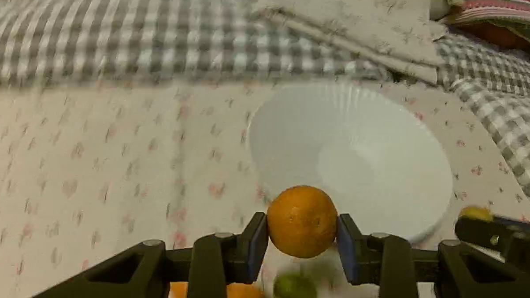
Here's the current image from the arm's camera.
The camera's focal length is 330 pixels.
Jaw opening for the orange at (303,214)?
a: 0.3 centimetres b: 1.4 centimetres c: 0.6 centimetres d: 3.1 centimetres
=> d
How far away from the viewer does the orange at (303,214) sit?
a: 30.3 centimetres b: 65.4 centimetres c: 6.5 centimetres d: 14.0 centimetres
=> d
Can you tell how far the cloth at (381,23) is from the camera?
a: 519.6 centimetres b: 114.4 centimetres c: 53.7 centimetres d: 243.8 centimetres
=> c
